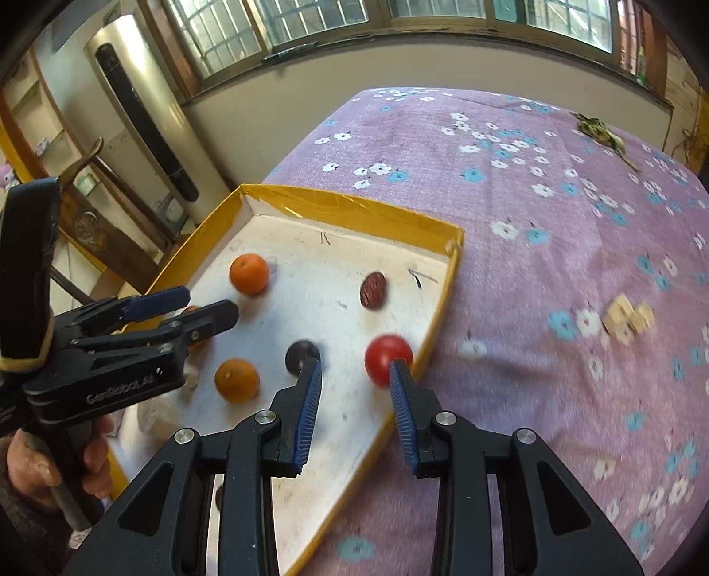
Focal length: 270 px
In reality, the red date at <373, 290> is 19 millimetres wide.
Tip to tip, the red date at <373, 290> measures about 27 millimetres.
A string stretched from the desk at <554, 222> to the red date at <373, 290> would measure 192 millimetres.
